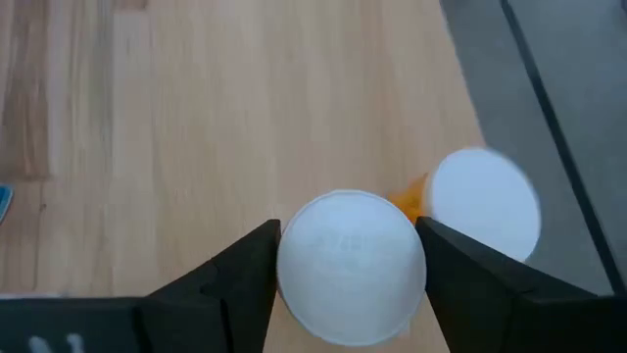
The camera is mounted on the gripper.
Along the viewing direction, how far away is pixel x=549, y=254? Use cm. About 124 centimetres.
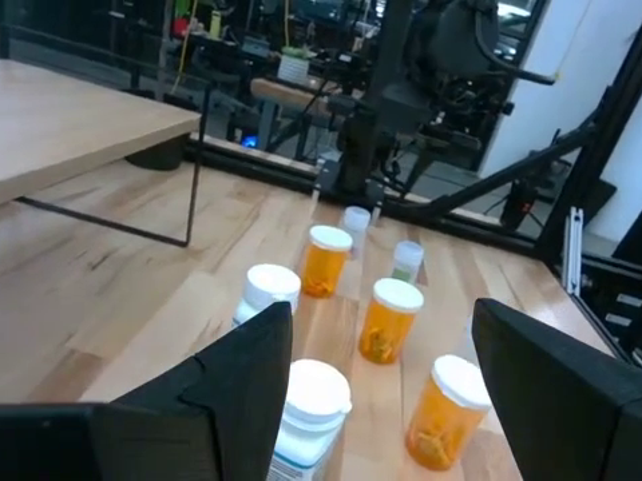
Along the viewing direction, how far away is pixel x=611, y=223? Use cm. About 359 centimetres.
